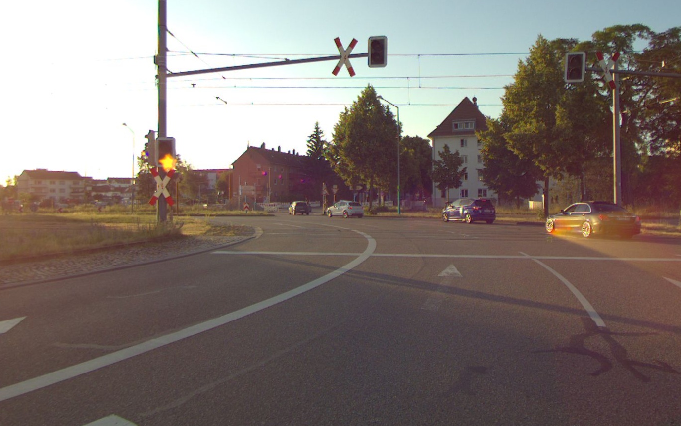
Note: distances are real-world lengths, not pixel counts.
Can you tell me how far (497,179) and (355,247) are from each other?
34725 millimetres

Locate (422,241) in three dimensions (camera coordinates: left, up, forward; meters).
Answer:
(-2.49, -0.82, 14.82)

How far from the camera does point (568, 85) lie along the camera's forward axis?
31.1 meters

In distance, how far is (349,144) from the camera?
46.6 metres

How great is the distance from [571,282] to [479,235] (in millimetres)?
9101

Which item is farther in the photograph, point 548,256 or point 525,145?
point 525,145

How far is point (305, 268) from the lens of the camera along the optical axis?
9434 mm

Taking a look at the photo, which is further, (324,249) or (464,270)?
(324,249)

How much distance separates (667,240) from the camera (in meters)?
16.2

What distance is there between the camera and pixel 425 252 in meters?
12.1

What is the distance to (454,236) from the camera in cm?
1665

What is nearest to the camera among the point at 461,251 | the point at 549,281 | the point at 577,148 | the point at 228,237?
the point at 549,281

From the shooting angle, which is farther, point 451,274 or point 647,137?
point 647,137

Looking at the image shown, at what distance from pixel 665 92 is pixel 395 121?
22974mm

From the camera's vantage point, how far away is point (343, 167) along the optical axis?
4855cm

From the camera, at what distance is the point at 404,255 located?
11.4 metres

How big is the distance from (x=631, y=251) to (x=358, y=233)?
8.43 m

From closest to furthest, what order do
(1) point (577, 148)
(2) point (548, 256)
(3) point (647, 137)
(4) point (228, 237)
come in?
(2) point (548, 256), (4) point (228, 237), (1) point (577, 148), (3) point (647, 137)

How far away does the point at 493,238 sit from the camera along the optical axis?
1601cm

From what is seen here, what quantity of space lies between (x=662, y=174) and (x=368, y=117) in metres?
26.3

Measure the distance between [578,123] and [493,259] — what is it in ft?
75.3

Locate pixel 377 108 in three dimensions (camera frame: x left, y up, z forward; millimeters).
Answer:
(-3569, 9767, 46709)

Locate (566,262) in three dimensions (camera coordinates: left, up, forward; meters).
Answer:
(-4.91, -1.03, 10.62)
